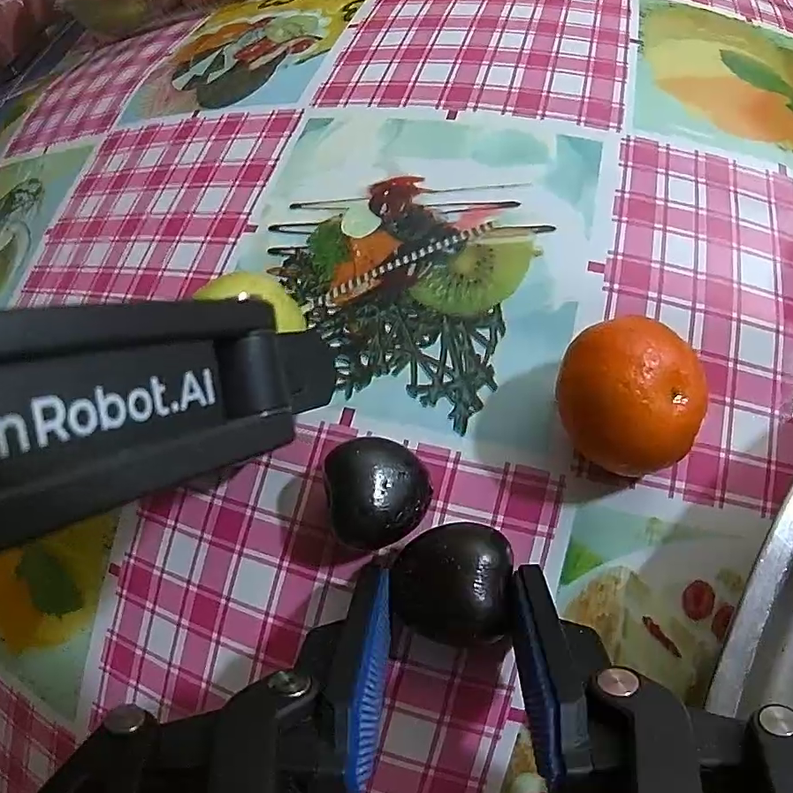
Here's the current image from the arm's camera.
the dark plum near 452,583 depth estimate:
11cm
